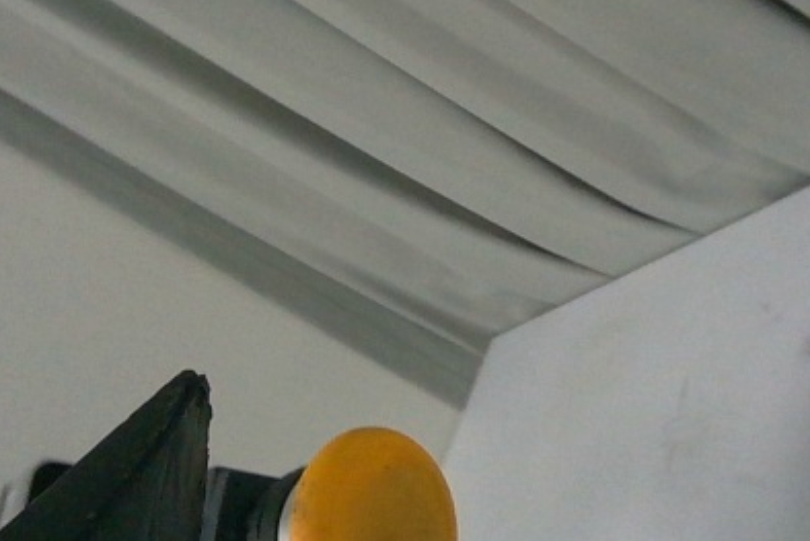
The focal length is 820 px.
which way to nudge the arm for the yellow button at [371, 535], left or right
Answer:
left
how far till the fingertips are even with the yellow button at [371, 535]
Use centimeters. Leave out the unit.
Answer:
2.5
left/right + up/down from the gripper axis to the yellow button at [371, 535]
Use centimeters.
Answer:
2.2 left; 6.4 down
